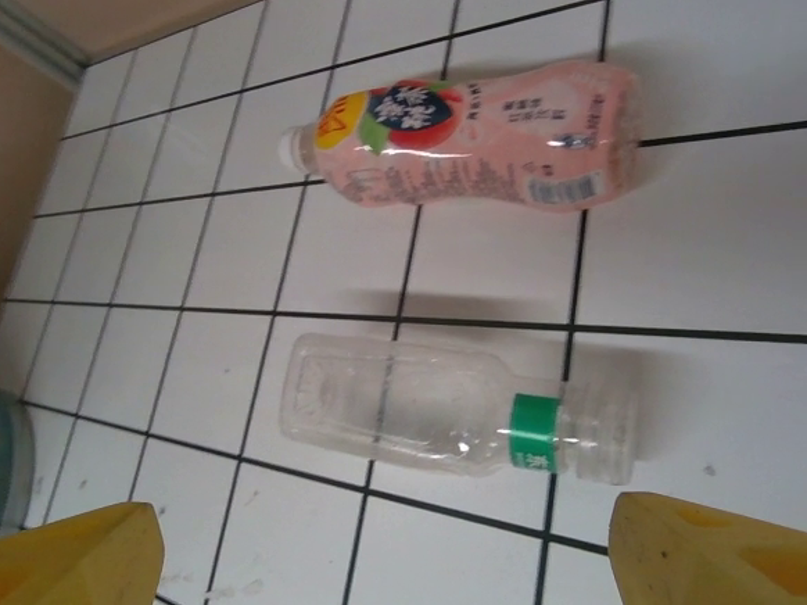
Q: If the pink-labelled bottle near x=547, y=138 is towed to the left on screen, is it being pulled toward the white cap near x=289, y=146?
A: Yes.
Q: If a sheet were pulled sideways across the picture so it covered the white cap near x=289, y=146 before the pink-labelled bottle near x=547, y=138, which side would it come from, right or left?
A: Left.
